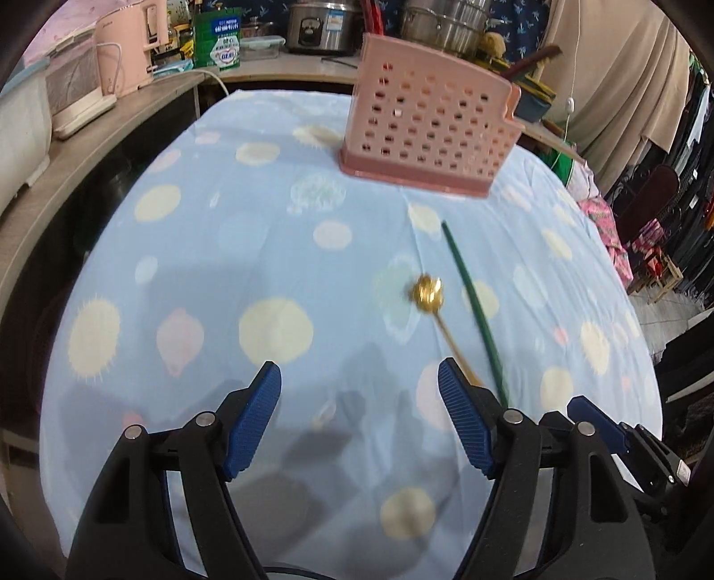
Between point [272, 502] and the wooden counter at [284, 72], which is further from where the shot was taken?
The wooden counter at [284, 72].
How far is point [279, 64] beyond point [480, 155] as seen from the camera?
Approx. 26.2 cm.
Depth of point [262, 338] from the viewer?
Approx. 15.7 cm.
what is distance of point [381, 408] to the camera
Approx. 14.8 cm.
